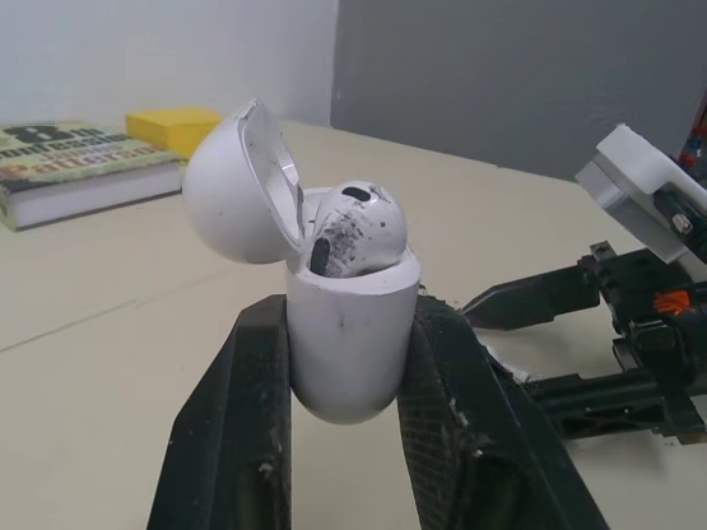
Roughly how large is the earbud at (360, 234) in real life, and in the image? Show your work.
Real size ≈ 1.4 cm
Edge pixels: (354, 276), (368, 182)
Size in pixels = √((368 - 354)² + (276 - 182)²) = 95 px
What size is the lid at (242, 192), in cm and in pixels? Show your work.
Real size ≈ 2.1 cm
Edge pixels: (225, 120), (260, 262)
Size in pixels = √((260 - 225)² + (262 - 120)²) = 146 px
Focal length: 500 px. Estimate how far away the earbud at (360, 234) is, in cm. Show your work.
Distance from the camera = focal length · real size / size in pixels = 500 · 1.4 / 95 = 7.4 cm
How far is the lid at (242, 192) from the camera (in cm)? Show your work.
Distance from the camera = focal length · real size / size in pixels = 500 · 2.1 / 146 = 7.2 cm
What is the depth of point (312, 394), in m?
0.079
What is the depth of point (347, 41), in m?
0.918
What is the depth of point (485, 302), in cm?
28.1
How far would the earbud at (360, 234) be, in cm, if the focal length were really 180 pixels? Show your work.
Distance from the camera = focal length · real size / size in pixels = 180 · 1.4 / 95 = 2.7 cm
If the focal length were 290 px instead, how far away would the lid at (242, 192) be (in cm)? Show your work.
Distance from the camera = focal length · real size / size in pixels = 290 · 2.1 / 146 = 4.2 cm
